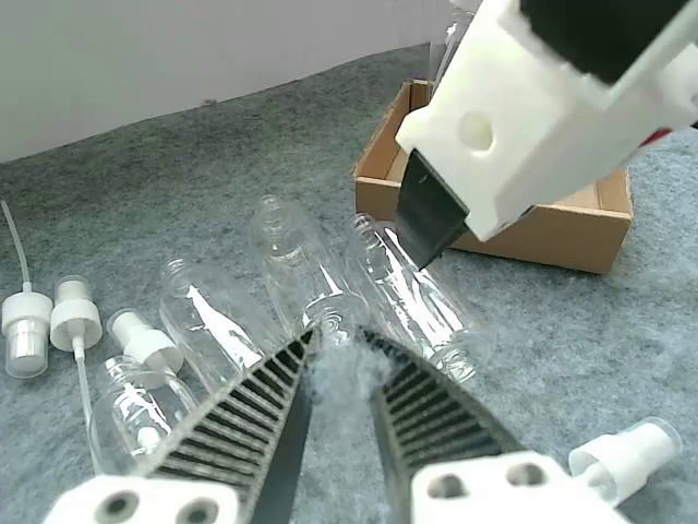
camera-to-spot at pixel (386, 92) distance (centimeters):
47.5
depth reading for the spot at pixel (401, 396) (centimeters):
10.7
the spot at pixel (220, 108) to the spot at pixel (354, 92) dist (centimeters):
12.8
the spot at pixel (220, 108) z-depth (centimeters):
45.4
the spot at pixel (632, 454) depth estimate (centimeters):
18.6
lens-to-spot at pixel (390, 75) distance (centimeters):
50.3
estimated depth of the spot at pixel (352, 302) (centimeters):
27.3
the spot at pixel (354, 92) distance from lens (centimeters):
47.6
